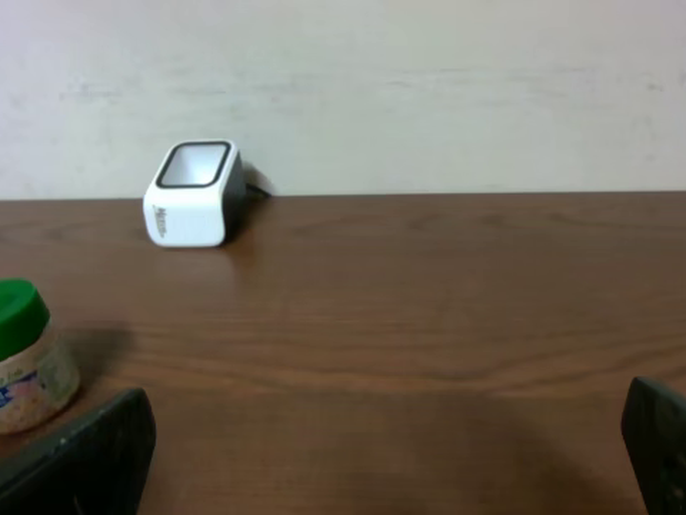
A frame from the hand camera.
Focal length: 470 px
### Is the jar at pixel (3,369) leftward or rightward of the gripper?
Left.

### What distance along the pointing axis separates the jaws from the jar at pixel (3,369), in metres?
0.151m.

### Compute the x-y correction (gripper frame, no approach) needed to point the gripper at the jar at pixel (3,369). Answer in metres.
Left by 0.230m; down by 0.107m.

